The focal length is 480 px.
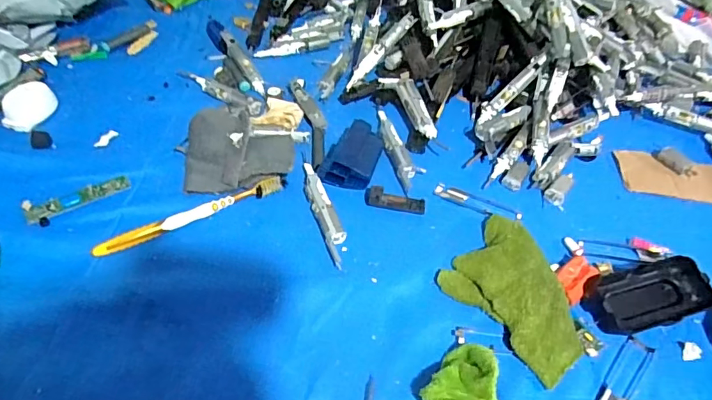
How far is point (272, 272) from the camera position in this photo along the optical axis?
0.431 m

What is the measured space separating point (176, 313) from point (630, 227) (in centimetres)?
45.1

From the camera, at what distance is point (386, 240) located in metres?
0.465

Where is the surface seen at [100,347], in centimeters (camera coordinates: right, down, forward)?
(-19.9, 11.6, 37.6)

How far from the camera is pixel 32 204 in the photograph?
45.7 centimetres

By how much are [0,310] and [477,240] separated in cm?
41.8

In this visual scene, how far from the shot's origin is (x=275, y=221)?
0.468 meters

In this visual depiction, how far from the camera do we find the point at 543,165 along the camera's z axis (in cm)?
53.3

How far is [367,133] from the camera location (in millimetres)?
534

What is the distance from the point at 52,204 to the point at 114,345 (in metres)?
0.172

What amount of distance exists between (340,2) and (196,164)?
0.383 m

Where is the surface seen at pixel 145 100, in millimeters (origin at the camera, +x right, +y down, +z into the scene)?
(-252, -120, 577)

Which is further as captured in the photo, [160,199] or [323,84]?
[323,84]

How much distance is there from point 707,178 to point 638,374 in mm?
287

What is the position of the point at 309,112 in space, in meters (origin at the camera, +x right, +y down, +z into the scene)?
(-0.055, -0.104, 0.567)

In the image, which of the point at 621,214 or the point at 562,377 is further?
the point at 621,214

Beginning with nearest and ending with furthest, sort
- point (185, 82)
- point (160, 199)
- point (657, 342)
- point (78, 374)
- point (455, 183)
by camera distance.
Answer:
point (78, 374)
point (657, 342)
point (160, 199)
point (455, 183)
point (185, 82)

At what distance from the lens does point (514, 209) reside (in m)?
0.506

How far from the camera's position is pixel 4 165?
49.6cm

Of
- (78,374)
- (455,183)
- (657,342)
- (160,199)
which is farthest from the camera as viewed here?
(455,183)

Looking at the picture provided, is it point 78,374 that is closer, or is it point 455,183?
point 78,374

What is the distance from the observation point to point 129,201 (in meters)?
0.476

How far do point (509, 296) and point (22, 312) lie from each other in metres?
0.402
